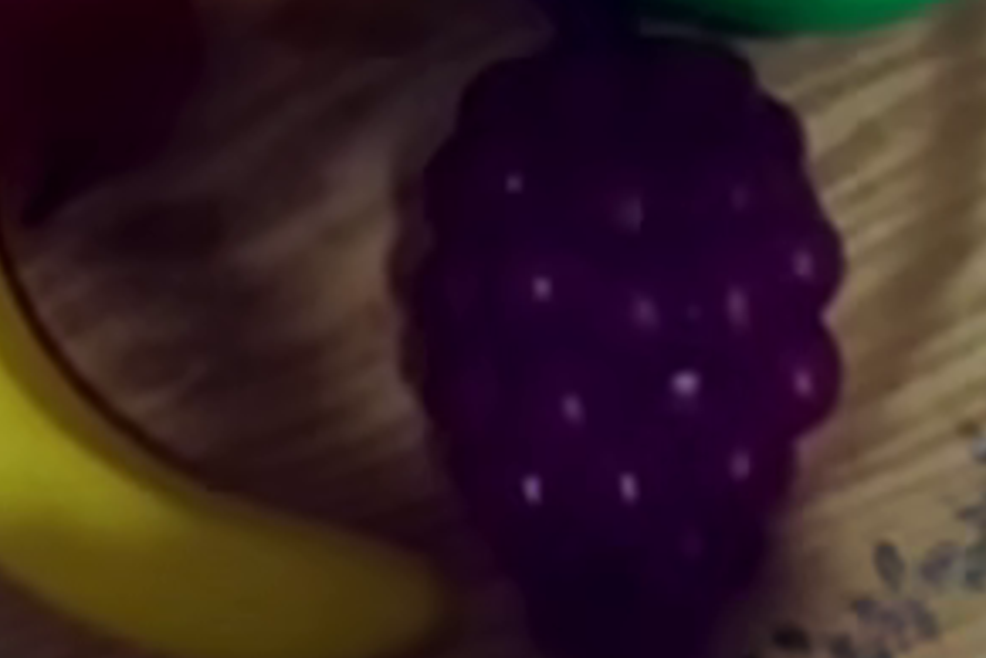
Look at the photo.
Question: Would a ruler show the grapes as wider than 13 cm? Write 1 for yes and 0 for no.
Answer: 0

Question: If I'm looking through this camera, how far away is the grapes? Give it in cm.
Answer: About 20.3 cm from the camera.

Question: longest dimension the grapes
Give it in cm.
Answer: close to 10.5 cm

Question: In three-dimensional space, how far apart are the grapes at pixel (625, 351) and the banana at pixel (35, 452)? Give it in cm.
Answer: Roughly 10.8 cm in a straight line.

